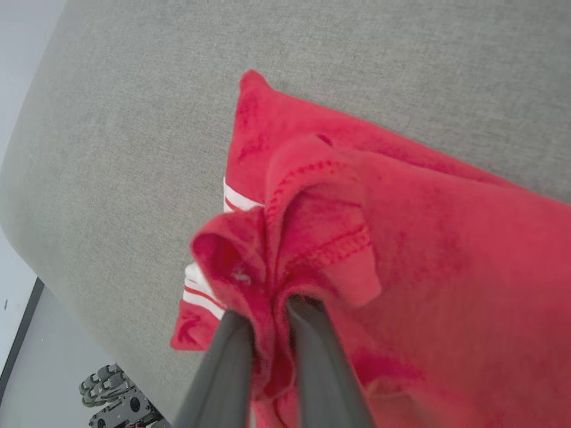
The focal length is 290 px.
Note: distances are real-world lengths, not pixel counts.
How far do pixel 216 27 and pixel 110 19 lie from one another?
178 mm

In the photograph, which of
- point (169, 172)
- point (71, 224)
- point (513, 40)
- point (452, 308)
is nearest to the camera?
point (452, 308)

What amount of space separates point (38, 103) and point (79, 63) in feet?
0.283

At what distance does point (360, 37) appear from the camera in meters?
0.186

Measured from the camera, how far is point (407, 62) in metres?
0.171

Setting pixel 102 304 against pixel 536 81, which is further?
pixel 102 304

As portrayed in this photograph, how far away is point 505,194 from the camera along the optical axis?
13.0 cm

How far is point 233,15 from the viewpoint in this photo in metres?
0.234

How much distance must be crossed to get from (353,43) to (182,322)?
20.6 cm

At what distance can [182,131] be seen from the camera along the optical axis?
232 millimetres

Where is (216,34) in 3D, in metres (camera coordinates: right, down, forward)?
(-0.057, -0.149, 0.237)

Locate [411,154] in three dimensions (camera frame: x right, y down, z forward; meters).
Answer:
(0.065, -0.031, 0.155)

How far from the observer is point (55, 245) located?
0.307 meters

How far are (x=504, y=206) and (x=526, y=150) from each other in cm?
4.0

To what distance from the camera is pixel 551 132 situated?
5.51 inches

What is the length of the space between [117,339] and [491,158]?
1.000 feet

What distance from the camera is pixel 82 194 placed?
28.1 cm

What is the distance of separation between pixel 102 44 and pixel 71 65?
0.184ft

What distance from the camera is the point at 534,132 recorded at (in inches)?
5.61

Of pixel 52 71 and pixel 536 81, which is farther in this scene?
pixel 52 71

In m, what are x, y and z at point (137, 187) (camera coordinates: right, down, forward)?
(-0.128, -0.023, 0.247)

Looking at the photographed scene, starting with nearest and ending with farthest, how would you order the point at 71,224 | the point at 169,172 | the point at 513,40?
the point at 513,40 < the point at 169,172 < the point at 71,224

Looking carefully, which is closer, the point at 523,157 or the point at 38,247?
the point at 523,157
